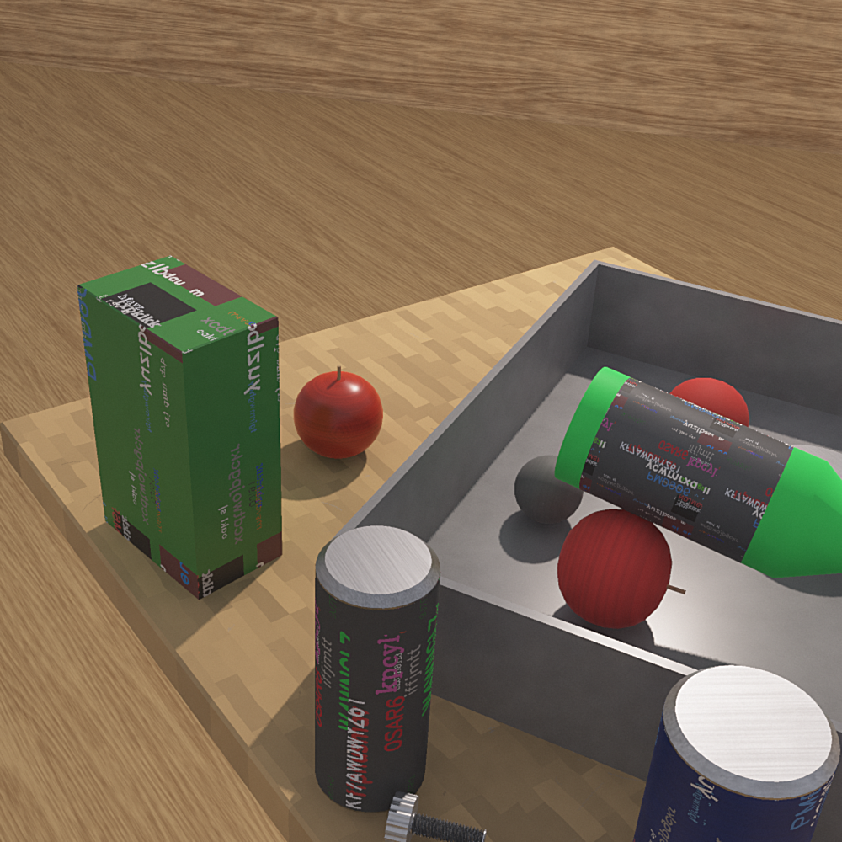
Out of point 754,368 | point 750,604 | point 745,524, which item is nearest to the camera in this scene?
point 745,524

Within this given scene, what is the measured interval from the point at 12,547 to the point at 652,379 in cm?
125.3

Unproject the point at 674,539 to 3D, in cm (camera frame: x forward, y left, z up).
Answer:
(73.0, -15.7, -7.4)

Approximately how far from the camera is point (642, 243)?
2923 mm

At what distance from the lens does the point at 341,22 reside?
3.635 meters

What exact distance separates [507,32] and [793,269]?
1256 millimetres

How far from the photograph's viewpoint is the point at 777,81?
3.479 m

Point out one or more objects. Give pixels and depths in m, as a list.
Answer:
- box [185, 420]: 0.600 m
- can [373, 664]: 0.493 m

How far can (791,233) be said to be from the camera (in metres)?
3.024

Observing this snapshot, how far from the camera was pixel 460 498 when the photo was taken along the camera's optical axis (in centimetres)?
75.2

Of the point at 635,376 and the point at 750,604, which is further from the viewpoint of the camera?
the point at 635,376

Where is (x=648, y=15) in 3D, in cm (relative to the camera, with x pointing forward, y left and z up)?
(345.1, -66.9, 119.0)

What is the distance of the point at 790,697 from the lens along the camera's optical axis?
1.497 ft

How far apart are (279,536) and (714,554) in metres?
0.265

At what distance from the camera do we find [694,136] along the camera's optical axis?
3.612 meters

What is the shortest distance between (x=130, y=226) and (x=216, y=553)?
234.2 cm

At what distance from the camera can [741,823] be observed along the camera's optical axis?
1.406 ft
